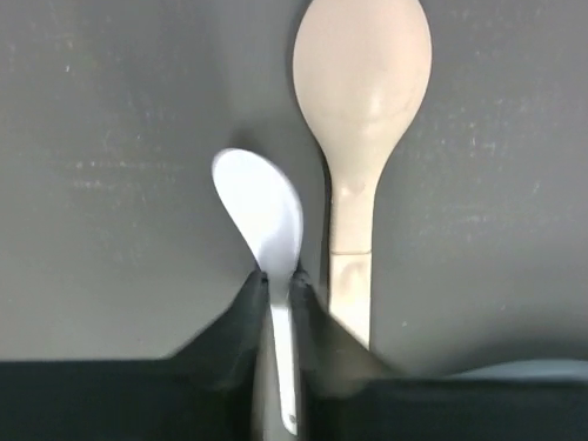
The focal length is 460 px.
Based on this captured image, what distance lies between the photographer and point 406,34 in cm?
10.4

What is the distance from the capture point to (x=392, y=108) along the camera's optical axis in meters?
0.110

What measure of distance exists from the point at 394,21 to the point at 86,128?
0.083 m

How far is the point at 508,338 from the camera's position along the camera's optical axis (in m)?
0.167

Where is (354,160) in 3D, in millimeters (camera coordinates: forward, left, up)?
(119, -15, 15)

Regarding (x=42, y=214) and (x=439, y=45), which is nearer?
(x=439, y=45)

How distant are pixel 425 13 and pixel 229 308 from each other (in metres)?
0.085

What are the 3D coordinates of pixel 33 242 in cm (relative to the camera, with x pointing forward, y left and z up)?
(14.0, 8.2, -0.7)

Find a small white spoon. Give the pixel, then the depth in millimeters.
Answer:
(261, 208), 136 millimeters

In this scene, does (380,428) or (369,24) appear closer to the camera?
(380,428)

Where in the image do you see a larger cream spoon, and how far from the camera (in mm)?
(363,58), 105 mm

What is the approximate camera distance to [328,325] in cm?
9.8

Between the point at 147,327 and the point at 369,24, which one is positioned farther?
the point at 147,327

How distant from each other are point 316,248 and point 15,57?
9.7 centimetres

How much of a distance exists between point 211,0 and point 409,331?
0.123 meters

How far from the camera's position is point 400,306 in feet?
0.517

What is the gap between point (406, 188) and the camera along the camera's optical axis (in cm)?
13.5

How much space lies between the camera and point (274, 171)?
0.130m

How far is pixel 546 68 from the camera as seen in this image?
0.388 ft
